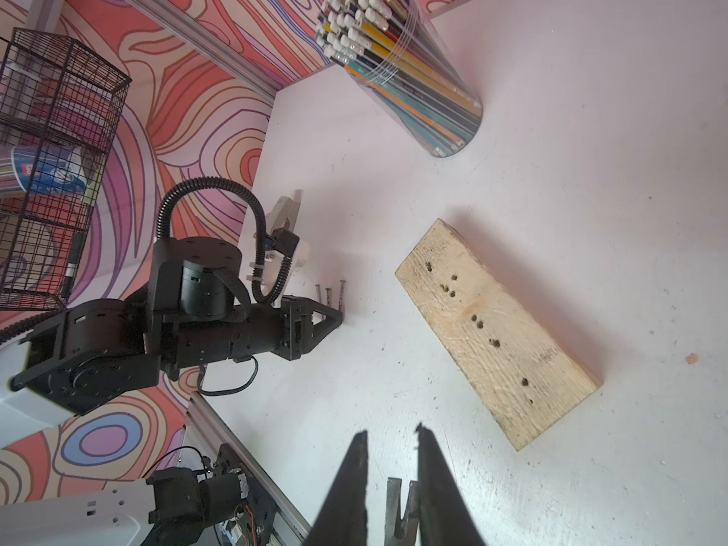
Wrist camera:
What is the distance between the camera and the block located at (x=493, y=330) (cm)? It's roughly 27.3 centimetres from the lens.
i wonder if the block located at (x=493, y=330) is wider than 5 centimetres Yes
